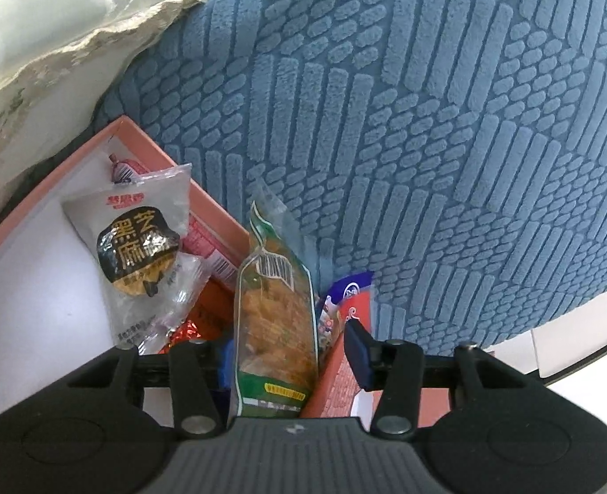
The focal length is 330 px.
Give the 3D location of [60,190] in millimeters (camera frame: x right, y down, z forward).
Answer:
(-133, -31, 144)

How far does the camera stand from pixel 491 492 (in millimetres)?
37

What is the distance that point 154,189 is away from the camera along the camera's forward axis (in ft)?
0.555

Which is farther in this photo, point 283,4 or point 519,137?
point 519,137

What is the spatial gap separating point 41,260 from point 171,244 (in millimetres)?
73

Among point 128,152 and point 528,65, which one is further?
point 128,152

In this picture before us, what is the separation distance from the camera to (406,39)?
13.3 centimetres

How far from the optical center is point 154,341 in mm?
152

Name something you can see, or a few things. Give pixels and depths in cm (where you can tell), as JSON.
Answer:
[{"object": "blue textured cushion", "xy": [452, 147], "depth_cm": 17.2}, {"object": "green-bordered packet", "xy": [272, 321]}, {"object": "small red sausage stick", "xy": [122, 170], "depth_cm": 17.4}, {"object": "black sesame label", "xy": [137, 250], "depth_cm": 14.1}]

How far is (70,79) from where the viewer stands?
0.083 meters

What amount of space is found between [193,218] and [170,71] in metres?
0.094

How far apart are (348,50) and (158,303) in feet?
0.512

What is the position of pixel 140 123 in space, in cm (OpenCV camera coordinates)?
(-9.7, -7.4, 17.2)

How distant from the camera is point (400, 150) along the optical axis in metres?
0.179

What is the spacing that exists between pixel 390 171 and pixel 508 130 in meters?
0.078

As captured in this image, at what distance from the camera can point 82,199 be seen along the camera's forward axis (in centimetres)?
15.3

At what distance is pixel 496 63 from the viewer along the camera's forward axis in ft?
0.438

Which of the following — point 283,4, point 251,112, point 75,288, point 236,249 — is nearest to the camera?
point 283,4
